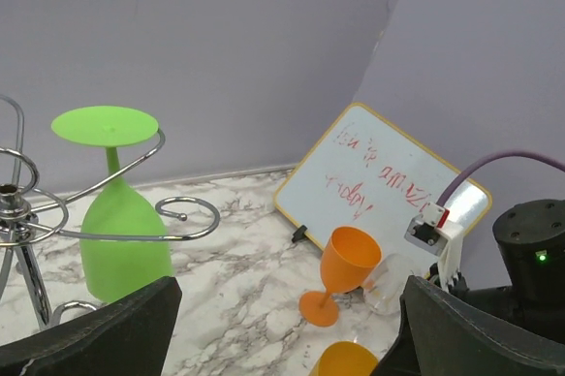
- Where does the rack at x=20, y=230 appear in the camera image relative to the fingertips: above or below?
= above
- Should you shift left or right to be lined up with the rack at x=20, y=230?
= left
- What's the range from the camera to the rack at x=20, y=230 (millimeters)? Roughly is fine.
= 235
